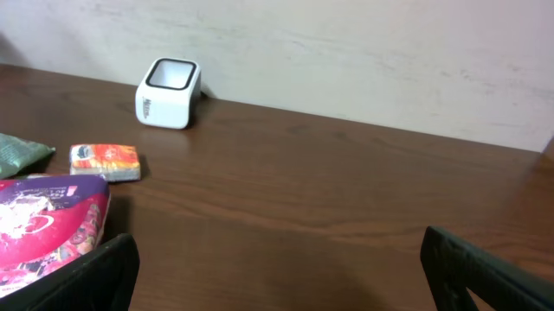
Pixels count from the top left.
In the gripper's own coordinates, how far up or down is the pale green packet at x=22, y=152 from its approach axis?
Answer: Down by 61 millimeters
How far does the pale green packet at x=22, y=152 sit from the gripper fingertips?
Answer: About 373 millimeters
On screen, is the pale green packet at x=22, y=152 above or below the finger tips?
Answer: Above
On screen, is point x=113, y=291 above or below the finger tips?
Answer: Below
